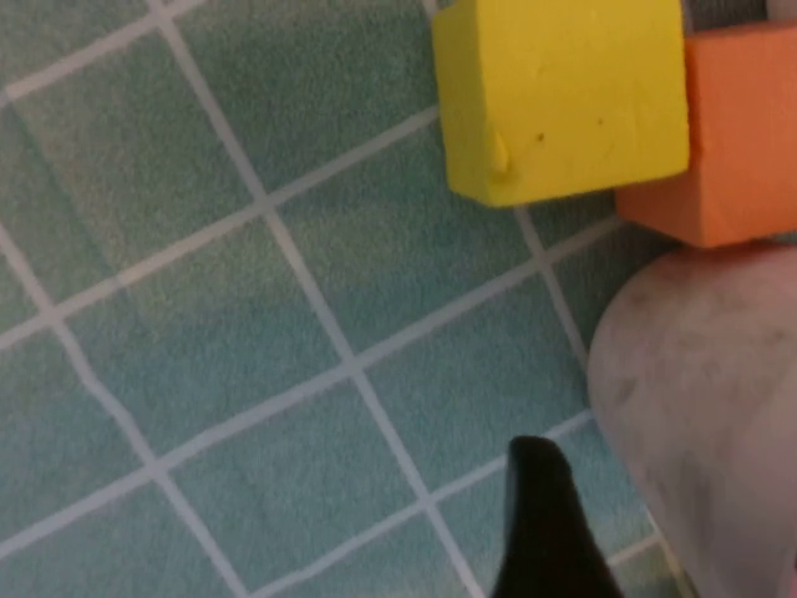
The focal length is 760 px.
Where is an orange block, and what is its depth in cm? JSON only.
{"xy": [736, 136], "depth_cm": 13.2}
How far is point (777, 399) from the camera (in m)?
0.109
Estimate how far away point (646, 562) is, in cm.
19.4
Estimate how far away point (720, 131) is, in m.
0.132
